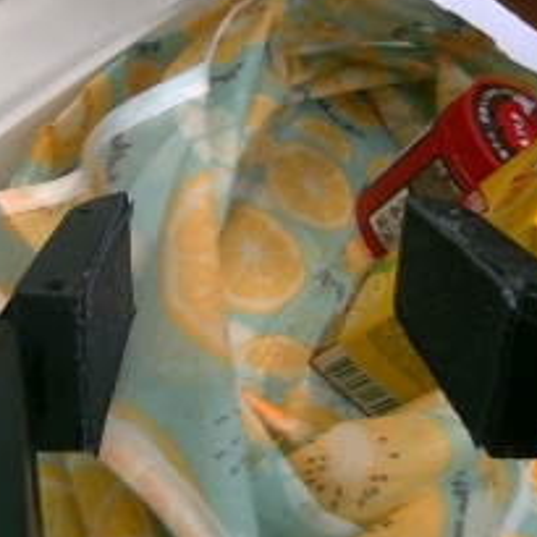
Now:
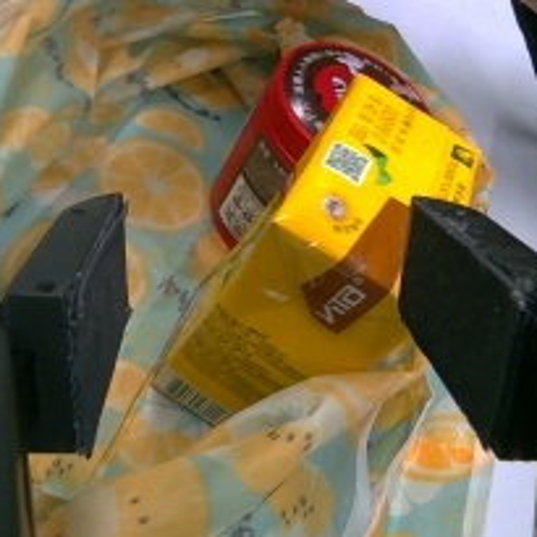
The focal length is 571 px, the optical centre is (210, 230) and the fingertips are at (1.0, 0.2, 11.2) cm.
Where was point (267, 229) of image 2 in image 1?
[525, 229]
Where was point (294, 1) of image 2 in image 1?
[451, 39]
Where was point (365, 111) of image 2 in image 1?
out of view
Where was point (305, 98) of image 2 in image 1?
[490, 127]
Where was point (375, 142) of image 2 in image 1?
out of view
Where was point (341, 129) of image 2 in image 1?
out of view
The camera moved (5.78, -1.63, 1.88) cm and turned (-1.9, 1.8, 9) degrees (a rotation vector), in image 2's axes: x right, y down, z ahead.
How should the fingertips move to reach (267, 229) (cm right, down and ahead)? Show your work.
Match in image 1: (525, 229)
Lens distortion: small
Corrected for the turn = (525, 229) rotated by (1.9, -1.8, -9) degrees = (497, 163)
Disparity in x = 497 - 267 = 230 px
Pixels from centre = 497 - 210 = 287 px
Depth = (focal length · move right - pixels from centre · move ahead) / disparity = (571 · 5.78 - 287 · 1.88) / 230 = (3300.38 - 539.56) / 230 = 2760.82 / 230 = 12.0 cm
Right of the camera = (x - centre x) · depth / focal length = (267 - 210) · 12.0 / 571 = 1.2 cm
Down from the camera = (y - centre y) · depth / focal length = (229 - 230) · 12.0 / 571 = 0.0 cm
From the fingertips = (right, down, depth) - fingertips = (1.2, 0.0, 12.0) - (1.0, 0.2, 11.2) = (0.2, -0.2, 0.8) cm
If I closed now, would that point be between the fingertips? maybe
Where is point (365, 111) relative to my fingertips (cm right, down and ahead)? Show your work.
Match in image 1: out of view, so can't triangulate
Depth by eye ≈ 14.5 cm
Right of the camera = (x - centre x) · depth / focal length = (365 - 210) · 14.5 / 571 = 3.9 cm
Down from the camera = (y - centre y) · depth / focal length = (111 - 230) · 14.5 / 571 = -3.0 cm
From the fingertips = (right, down, depth) - fingertips = (3.9, -3.0, 14.5) - (1.0, 0.2, 11.2) = (2.9, -3.2, 3.3) cm
If I closed now, would that point be between the fingertips? no
